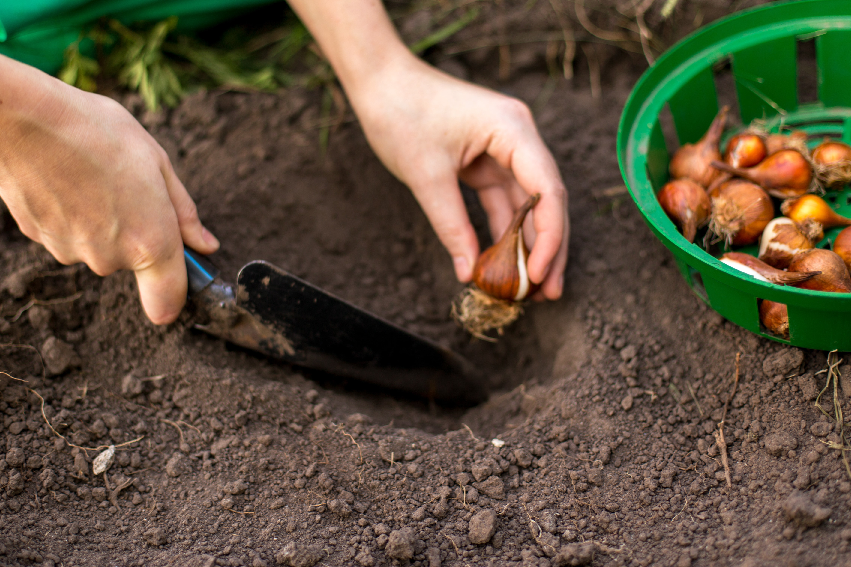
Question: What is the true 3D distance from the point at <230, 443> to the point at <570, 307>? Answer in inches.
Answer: roughly 8 in

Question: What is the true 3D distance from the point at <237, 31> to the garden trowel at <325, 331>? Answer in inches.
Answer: roughly 11 in

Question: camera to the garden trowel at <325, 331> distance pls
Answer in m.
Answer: Maybe 0.47 m.

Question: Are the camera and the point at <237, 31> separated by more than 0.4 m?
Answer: Yes

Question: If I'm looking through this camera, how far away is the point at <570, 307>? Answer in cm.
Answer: The depth is 50 cm.

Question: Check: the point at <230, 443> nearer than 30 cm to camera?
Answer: No

